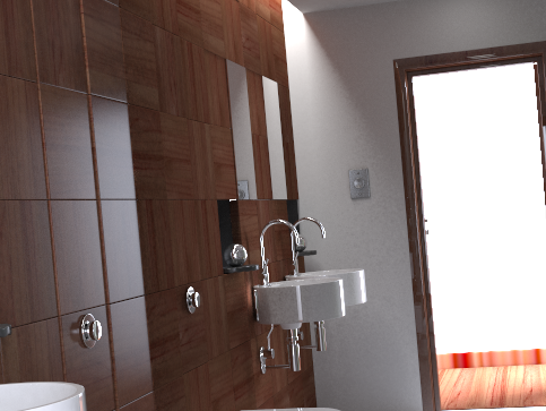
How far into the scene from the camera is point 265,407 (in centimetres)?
322

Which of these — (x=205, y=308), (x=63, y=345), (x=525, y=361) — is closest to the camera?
(x=63, y=345)

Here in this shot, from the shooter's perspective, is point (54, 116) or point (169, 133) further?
point (169, 133)

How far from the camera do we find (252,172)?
127 inches

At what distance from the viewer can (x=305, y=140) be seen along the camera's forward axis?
318 centimetres

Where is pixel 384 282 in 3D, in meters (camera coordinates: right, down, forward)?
(0.35, 0.24, 3.13)

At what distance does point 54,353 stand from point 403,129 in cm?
125

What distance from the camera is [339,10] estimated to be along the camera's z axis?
316 centimetres

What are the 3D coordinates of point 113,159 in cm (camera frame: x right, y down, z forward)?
(-50, -15, 317)

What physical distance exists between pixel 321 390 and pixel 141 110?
1.08m

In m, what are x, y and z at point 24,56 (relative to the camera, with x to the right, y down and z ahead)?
(-0.66, -0.40, 2.68)

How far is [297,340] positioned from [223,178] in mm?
574

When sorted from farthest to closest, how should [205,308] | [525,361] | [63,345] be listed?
1. [205,308]
2. [525,361]
3. [63,345]

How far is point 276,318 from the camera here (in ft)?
10.5

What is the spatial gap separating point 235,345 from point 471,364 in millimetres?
756

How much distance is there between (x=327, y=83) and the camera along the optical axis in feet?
10.4

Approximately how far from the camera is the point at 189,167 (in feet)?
10.8

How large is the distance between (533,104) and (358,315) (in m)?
0.84

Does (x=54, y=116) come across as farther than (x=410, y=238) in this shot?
No

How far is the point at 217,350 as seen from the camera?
3.26 meters

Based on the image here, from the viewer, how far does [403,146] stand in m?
3.11

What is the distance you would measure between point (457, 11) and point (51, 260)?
1.42 m
